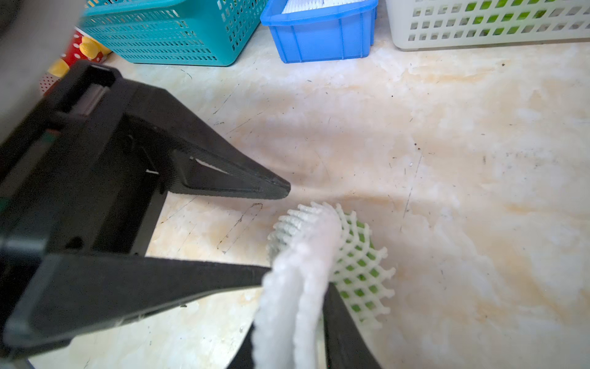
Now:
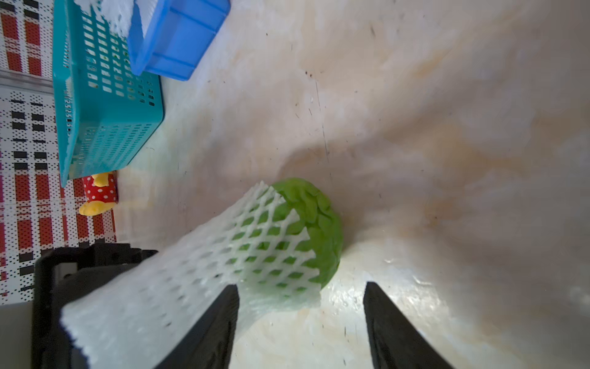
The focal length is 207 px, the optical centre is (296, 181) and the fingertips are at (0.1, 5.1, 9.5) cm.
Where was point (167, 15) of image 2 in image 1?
[333, 19]
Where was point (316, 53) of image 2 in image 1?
[431, 139]
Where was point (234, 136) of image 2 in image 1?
[309, 134]
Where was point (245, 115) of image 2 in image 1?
[333, 129]
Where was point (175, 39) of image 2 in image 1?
[315, 33]
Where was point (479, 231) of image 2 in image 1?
[520, 347]
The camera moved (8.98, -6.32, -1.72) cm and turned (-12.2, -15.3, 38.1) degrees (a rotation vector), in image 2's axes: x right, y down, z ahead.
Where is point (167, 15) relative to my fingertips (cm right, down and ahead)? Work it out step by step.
In image 1: (333, 19)
Lens distortion: small
Corrected for the turn = (333, 19) rotated by (12.2, 15.3, -38.1) degrees = (249, -72)
Shift in y = -72 - 15 = -87 px
Pixels from centre = -72 - 181 = -253 px
Depth = (focal length * move down - pixels from centre * move ahead) / shift = (207 * (-6.32) - (-253) * (-1.72)) / (-87) = (-1308.24 - 435.16) / (-87) = -1743.4 / (-87) = 20.0 cm
Right of the camera: about -12.6 cm
Down from the camera: about -15.0 cm
From the fingertips = (right, down, depth) - fingertips = (-12.6, -15.0, 20.0) - (0.1, 5.1, 9.5) = (-12.7, -20.1, 10.5) cm
If I closed now, would that point be between the fingertips? no
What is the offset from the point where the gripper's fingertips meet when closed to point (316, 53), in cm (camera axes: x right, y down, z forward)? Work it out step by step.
In image 1: (431, 139)
Lens distortion: small
Corrected for the turn = (431, 139) rotated by (12.2, 15.3, -38.1) degrees = (451, -52)
Shift in x = 451 - 316 = 135 px
Pixels from centre = 451 - 296 = 155 px
Depth = (focal length * move right - pixels from centre * move ahead) / shift = (207 * 8.98 - 155 * (-1.72)) / 135 = (1858.86 - (-266.6)) / 135 = 2125.46 / 135 = 15.7 cm
Right of the camera: about 1.5 cm
Down from the camera: about -9.0 cm
From the fingertips = (right, down, depth) - fingertips = (1.5, -9.0, 15.7) - (0.1, 5.1, 9.5) = (1.4, -14.1, 6.2) cm
If I closed now, would that point be between the fingertips? no
